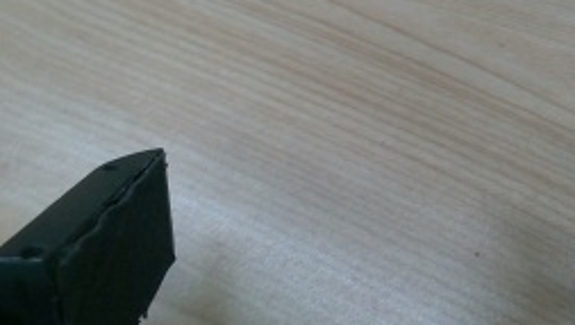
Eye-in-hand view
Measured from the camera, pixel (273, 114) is 13.0 cm away.
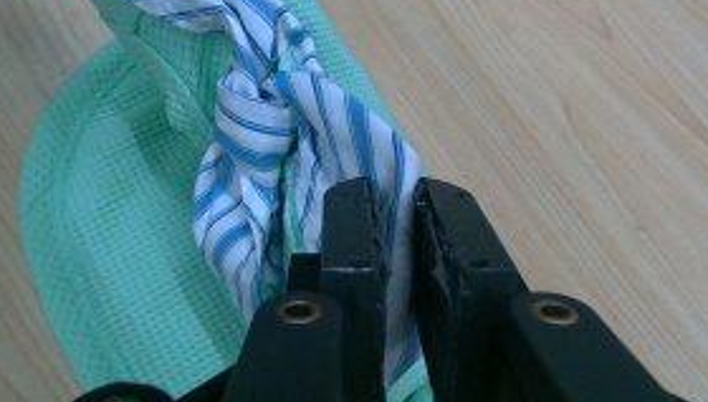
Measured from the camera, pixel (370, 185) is 9.1 cm away.
